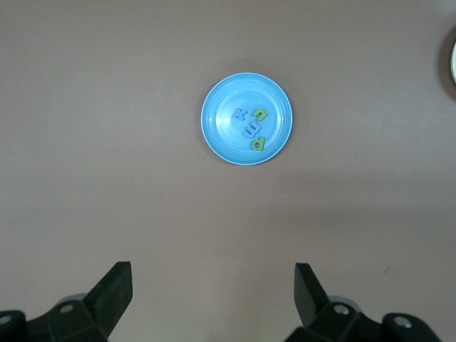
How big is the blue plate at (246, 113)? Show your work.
True span ~ 20.0 cm
Edge pixels: (246, 73), (246, 164)
Span in the image = 164 - 73 = 91 px
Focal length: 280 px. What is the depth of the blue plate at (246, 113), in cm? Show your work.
Depth = focal length * true span / span in the image = 280 * 20.0 / 91 = 61.5 cm
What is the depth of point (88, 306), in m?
0.11
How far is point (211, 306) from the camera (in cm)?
68.2
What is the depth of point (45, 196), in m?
0.67
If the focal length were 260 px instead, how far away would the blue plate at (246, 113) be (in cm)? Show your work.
Depth = focal length * true span / span in the image = 260 * 20.0 / 91 = 57.1 cm
